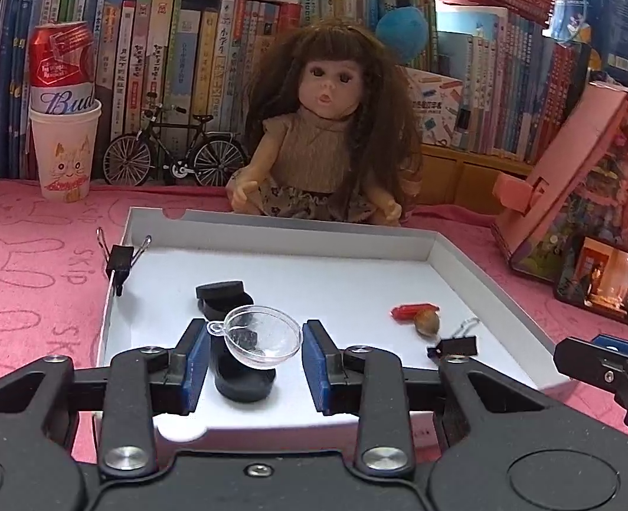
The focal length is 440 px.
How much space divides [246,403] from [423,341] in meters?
0.152

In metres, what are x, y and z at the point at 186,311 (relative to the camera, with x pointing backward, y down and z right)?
(-0.290, 0.038, -0.086)

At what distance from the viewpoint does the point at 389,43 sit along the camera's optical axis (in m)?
0.512

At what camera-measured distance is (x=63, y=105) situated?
0.344 meters

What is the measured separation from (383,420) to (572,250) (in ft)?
1.496

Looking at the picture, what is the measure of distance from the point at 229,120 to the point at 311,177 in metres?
0.133

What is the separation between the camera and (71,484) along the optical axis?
0.049m

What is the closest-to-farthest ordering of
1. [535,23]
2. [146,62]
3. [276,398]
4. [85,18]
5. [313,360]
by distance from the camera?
1. [313,360]
2. [276,398]
3. [85,18]
4. [146,62]
5. [535,23]

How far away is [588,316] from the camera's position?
1.389 ft

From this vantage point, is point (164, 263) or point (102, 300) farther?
point (164, 263)

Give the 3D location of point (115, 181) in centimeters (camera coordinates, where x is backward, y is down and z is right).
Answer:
(-46.1, -8.4, -22.5)

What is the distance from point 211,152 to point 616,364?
456 millimetres

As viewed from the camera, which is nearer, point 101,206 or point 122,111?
point 101,206

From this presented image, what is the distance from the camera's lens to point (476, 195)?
62.0cm

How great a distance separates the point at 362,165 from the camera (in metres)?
0.452

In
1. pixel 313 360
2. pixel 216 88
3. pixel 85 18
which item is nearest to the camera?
pixel 313 360

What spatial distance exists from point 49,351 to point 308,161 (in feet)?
1.042

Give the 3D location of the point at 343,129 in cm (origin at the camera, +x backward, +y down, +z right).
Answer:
(-44.4, -12.9, 3.2)

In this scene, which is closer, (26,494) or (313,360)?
(26,494)

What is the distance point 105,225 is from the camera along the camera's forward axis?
0.377m

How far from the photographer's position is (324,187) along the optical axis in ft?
1.522

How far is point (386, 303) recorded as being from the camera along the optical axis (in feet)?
1.184

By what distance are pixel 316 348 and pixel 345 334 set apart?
0.193m
